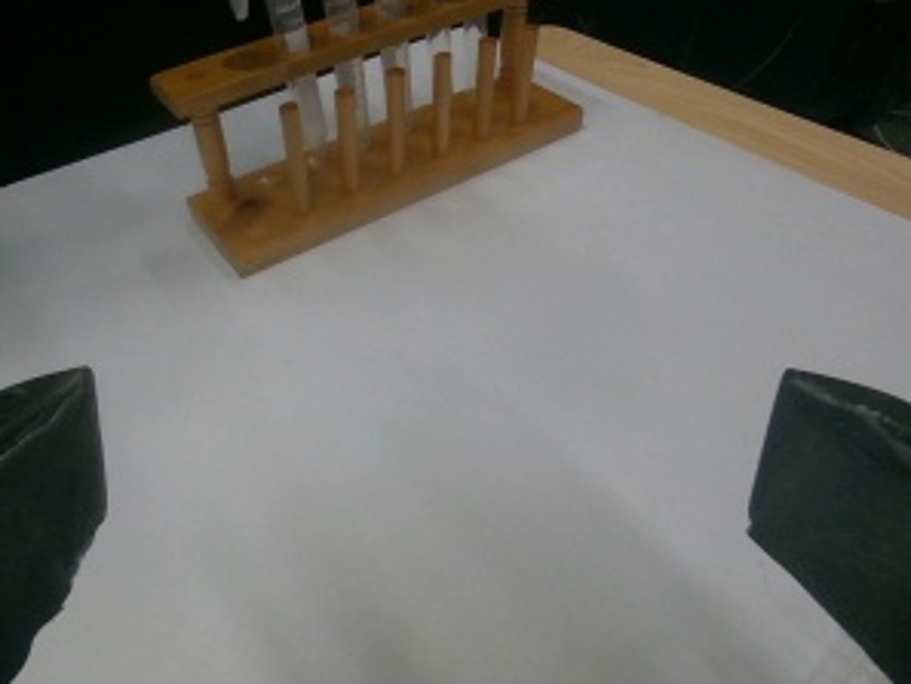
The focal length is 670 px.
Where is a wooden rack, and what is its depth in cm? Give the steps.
Pixel: (271, 210)
Opposite edges: (207, 172), (533, 64)
Size in pixels = √((533 - 207)² + (172 - 64)²) = 343 px
Actual size ≈ 20.0 cm
Distance = focal length · actual size / size in pixels = 670 · 20.0 / 343 = 39.1 cm
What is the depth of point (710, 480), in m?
0.243
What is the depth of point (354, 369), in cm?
29.3
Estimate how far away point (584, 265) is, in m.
0.330
